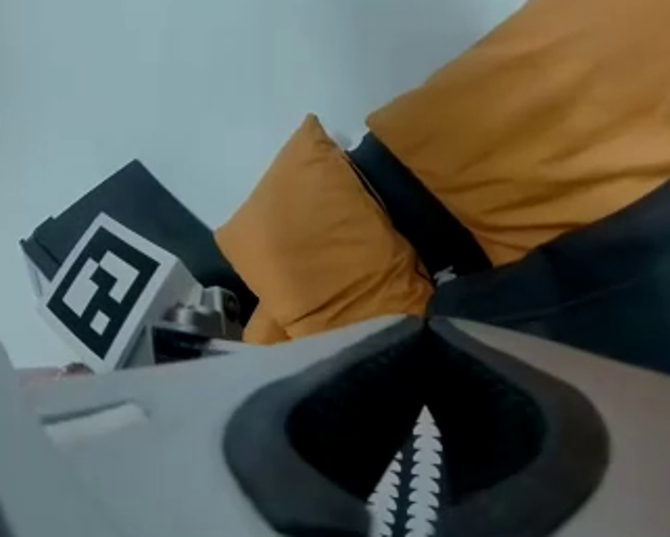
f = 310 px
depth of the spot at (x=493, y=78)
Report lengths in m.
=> around 0.257 m
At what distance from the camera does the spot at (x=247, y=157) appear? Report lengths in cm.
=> around 71.3 cm
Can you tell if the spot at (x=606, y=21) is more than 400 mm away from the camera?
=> no
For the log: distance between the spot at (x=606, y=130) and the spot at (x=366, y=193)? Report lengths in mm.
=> around 378 mm
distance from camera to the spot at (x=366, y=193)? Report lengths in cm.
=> around 52.6 cm
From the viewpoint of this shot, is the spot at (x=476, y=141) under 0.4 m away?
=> yes
